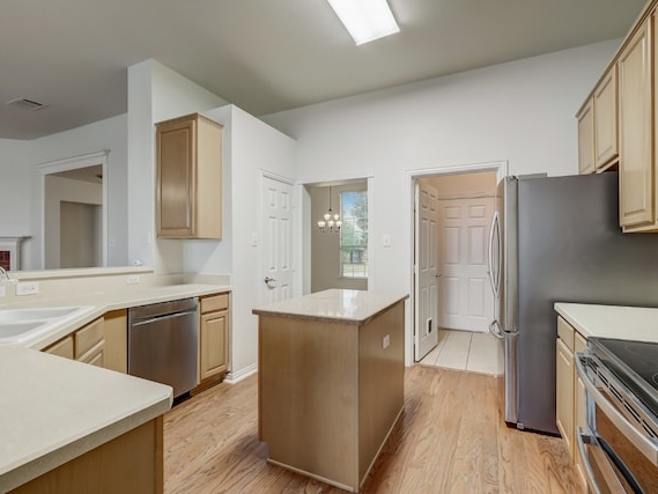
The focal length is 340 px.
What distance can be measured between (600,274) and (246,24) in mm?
3032

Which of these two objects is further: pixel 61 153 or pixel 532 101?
pixel 61 153

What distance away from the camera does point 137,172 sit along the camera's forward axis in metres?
3.21

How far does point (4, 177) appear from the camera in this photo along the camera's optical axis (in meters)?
4.78

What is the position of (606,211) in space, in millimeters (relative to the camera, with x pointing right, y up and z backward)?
(1692, 218, -2046)

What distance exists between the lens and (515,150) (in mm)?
3103

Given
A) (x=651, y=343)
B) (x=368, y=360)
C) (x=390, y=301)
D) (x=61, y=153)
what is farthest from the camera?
(x=61, y=153)

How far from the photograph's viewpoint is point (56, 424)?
66cm

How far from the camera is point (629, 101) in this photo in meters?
1.82

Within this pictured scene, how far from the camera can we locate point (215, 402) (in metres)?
2.71

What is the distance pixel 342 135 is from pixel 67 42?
2610mm

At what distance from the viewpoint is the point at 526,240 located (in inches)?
86.7

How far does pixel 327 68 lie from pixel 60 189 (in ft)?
14.7

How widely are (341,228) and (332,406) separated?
16.7ft

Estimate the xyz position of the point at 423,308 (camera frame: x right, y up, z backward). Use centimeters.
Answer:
(108, -70, -381)

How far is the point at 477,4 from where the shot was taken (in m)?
2.38

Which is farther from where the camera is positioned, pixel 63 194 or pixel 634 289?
pixel 63 194

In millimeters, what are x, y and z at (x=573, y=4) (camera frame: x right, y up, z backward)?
(1724, 1715, -2371)

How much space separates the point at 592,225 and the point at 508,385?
1.18 m

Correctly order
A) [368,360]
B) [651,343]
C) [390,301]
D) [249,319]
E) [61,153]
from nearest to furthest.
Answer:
[651,343], [368,360], [390,301], [249,319], [61,153]

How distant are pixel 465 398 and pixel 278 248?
2.36 meters

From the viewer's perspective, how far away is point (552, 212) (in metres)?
2.14

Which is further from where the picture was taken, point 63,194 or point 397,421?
point 63,194
